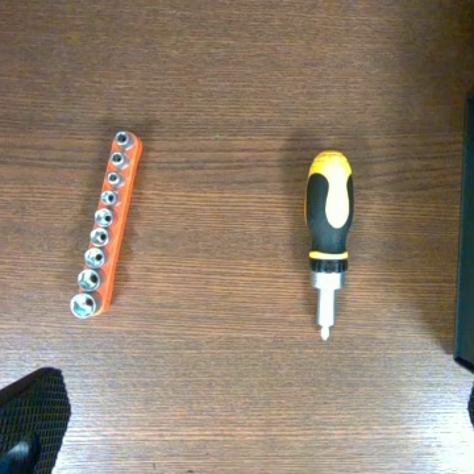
If a detector's box for the orange socket rail seen at (91, 302) landed squarely on the yellow-black screwdriver seen at (328, 203), is the box displaced to the left or right of where it belongs?
Answer:
right
To set a block down between the orange socket rail seen at (91, 302) and the yellow-black screwdriver seen at (328, 203) in the image, which side of the orange socket rail seen at (91, 302) should it go on, left or right?
Answer:
right
